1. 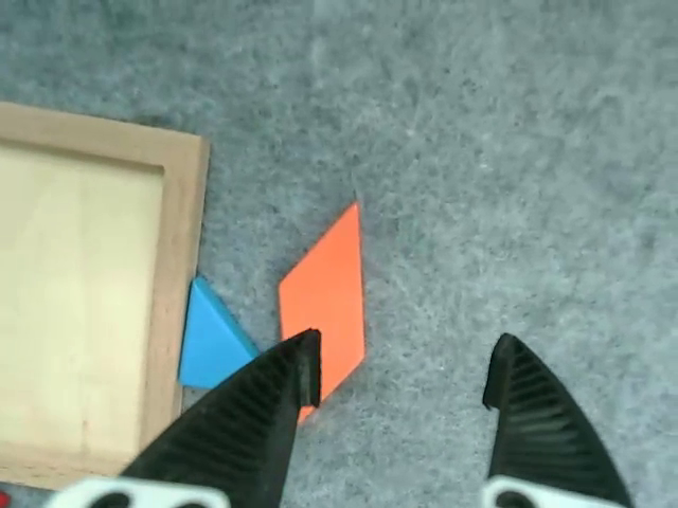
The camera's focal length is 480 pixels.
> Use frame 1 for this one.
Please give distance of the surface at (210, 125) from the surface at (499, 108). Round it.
Straight line: 3 inches.
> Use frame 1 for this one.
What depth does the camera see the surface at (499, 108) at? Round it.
The camera is 6 inches from the surface at (499, 108).
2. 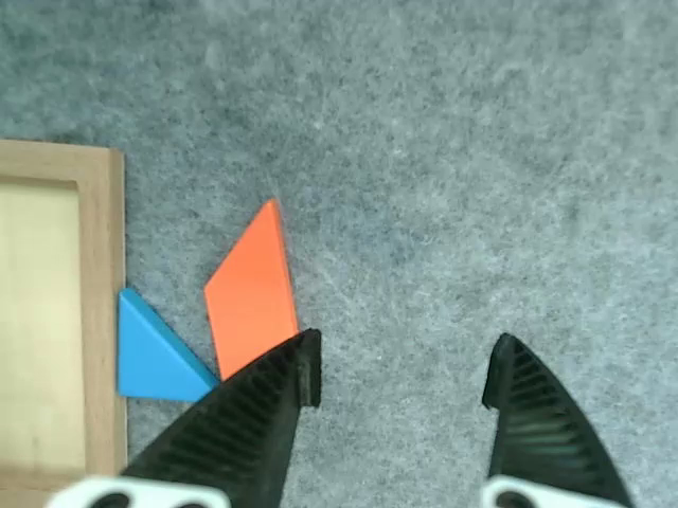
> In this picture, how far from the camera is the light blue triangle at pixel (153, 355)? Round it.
It's 6 inches away.
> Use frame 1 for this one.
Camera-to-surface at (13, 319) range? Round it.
The surface at (13, 319) sits about 6 inches away.
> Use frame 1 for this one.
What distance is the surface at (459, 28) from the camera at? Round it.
Roughly 6 inches.
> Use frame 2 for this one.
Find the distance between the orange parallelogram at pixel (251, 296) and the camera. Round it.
Approximately 6 inches.
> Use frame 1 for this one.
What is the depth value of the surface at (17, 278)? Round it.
Its depth is about 6 inches.
